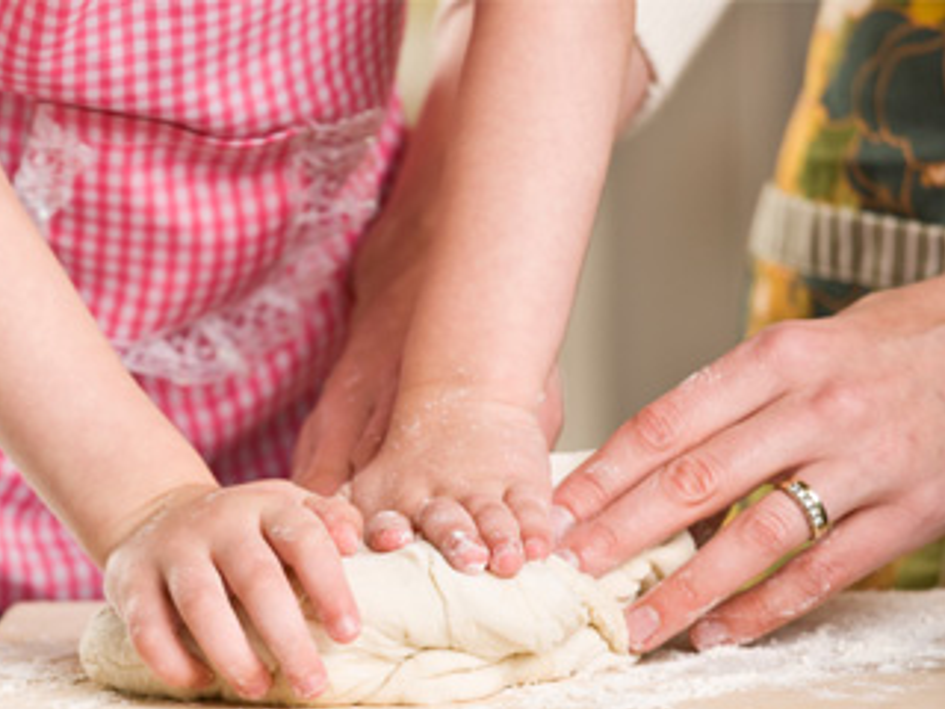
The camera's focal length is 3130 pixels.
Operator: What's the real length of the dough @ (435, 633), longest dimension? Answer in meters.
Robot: 0.217 meters
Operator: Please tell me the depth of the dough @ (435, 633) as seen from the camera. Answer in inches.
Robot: 43.5 inches
